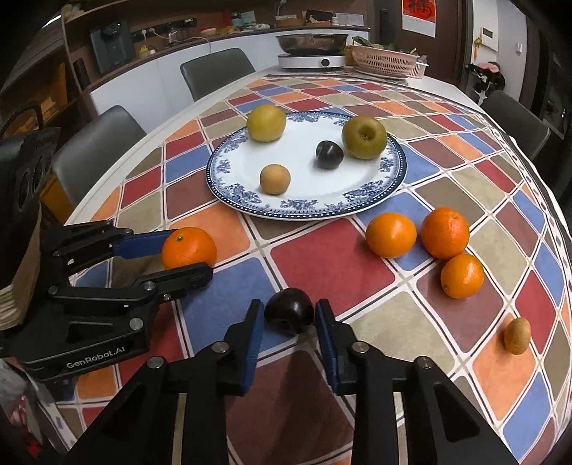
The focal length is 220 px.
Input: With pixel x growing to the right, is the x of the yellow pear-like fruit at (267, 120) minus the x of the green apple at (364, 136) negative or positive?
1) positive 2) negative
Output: 2
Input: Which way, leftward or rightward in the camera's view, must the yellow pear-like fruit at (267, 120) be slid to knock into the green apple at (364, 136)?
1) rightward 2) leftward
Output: 1
